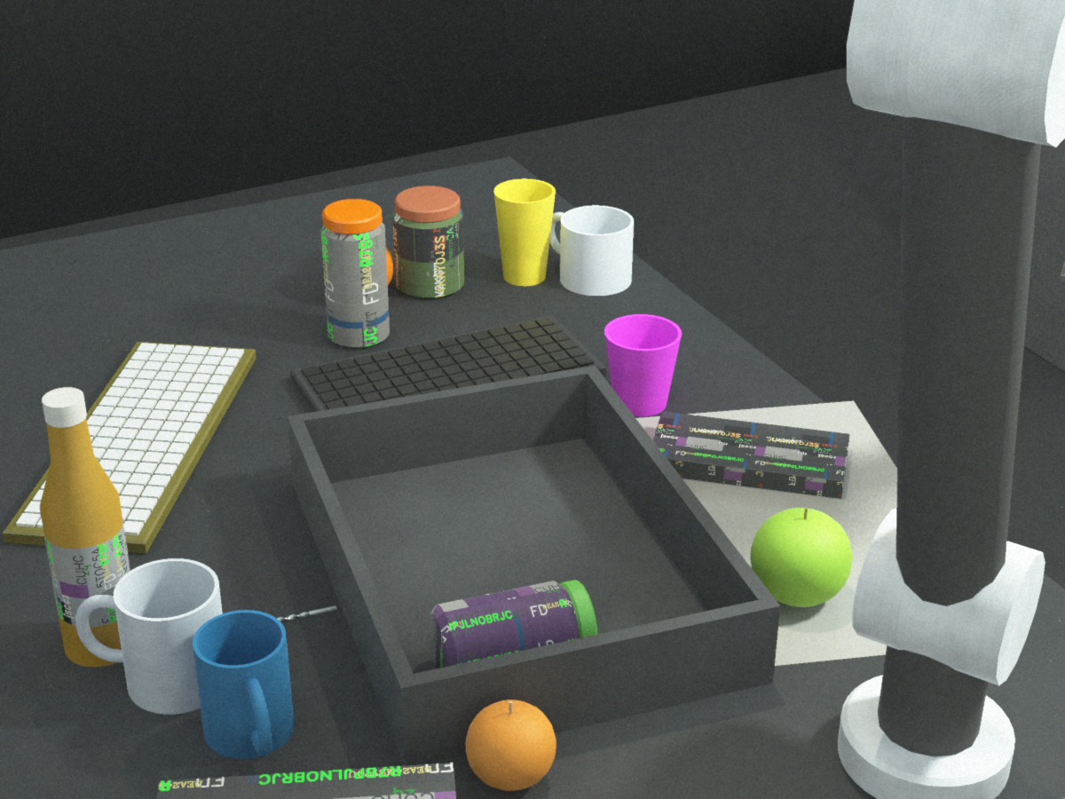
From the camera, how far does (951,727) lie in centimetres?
117.1

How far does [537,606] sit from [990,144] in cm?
56.5

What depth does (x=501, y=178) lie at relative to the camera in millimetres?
2189

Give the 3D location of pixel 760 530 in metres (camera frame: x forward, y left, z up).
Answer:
(1.382, -0.190, -0.109)

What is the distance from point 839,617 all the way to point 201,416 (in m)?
0.651

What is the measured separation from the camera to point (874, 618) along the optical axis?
1.140 m

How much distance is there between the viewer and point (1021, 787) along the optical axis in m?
1.206

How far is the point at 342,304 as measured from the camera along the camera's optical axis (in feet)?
5.738

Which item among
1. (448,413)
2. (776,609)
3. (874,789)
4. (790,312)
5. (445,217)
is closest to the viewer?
(874,789)

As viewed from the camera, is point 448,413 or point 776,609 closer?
point 776,609

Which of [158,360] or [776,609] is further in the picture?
[158,360]

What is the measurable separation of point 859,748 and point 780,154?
2922 mm

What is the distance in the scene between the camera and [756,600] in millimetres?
1274

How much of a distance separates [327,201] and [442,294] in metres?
0.325

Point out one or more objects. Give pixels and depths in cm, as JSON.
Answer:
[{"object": "jar", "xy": [428, 242], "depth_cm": 184.0}]

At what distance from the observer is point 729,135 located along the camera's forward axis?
407.9cm

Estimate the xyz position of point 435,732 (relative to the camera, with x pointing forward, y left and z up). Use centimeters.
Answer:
(121.5, 7.1, -24.4)

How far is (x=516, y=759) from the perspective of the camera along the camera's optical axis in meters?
1.167
